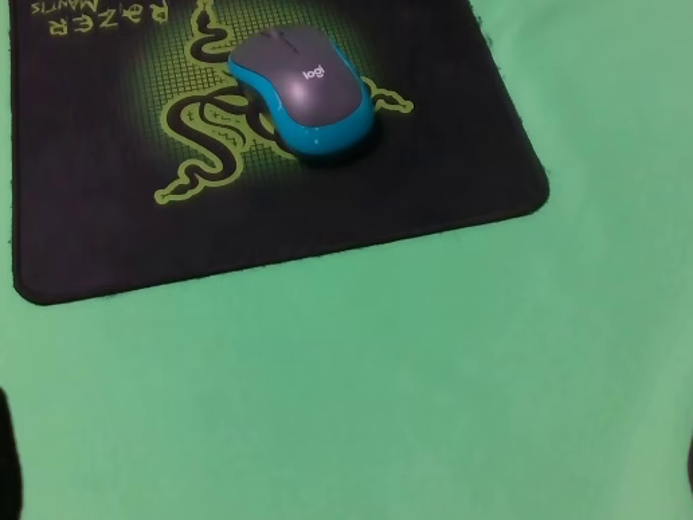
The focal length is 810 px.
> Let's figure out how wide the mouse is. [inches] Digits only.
2.0
